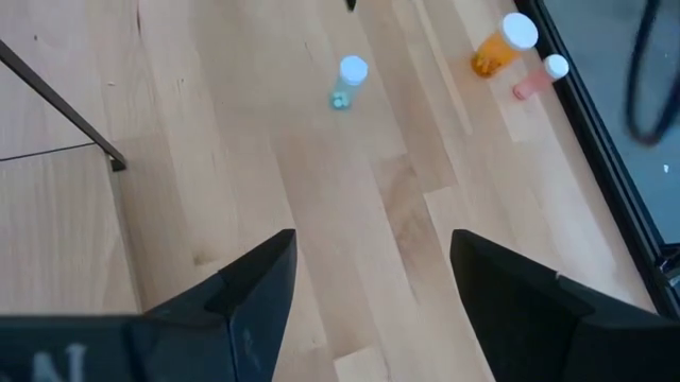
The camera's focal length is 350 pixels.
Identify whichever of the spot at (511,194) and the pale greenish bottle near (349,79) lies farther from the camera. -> The more distant is the spot at (511,194).
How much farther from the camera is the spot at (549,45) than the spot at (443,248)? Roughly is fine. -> By about 9 centimeters.
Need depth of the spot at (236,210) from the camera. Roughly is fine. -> Roughly 32 centimeters from the viewpoint.
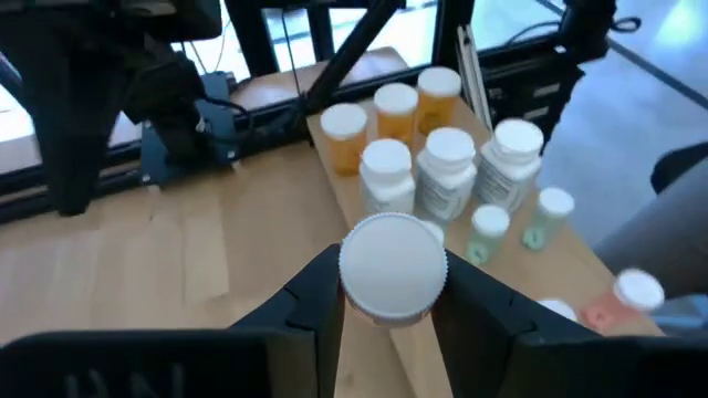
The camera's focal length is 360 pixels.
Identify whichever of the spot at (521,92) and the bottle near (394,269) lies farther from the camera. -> The more distant is the spot at (521,92).
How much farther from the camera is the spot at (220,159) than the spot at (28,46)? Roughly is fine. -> By about 33 centimeters.
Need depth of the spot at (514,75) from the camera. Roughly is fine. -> Roughly 53 centimeters from the viewpoint.
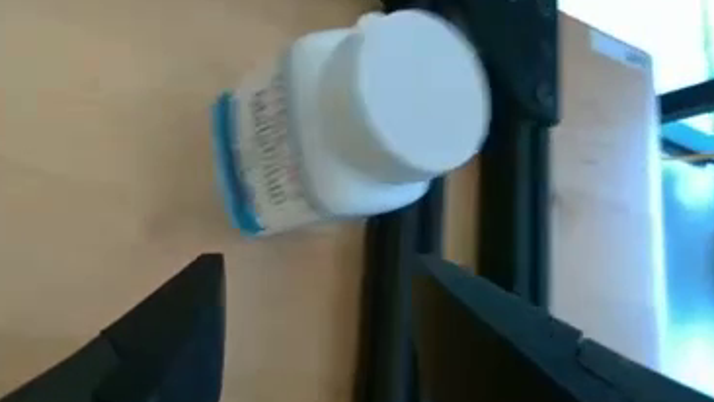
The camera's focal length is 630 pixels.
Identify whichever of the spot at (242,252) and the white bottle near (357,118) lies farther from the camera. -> The more distant is the spot at (242,252).
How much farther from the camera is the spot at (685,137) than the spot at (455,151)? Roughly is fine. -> By about 190 centimeters.
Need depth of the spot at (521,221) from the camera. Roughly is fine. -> Roughly 26 centimeters from the viewpoint.
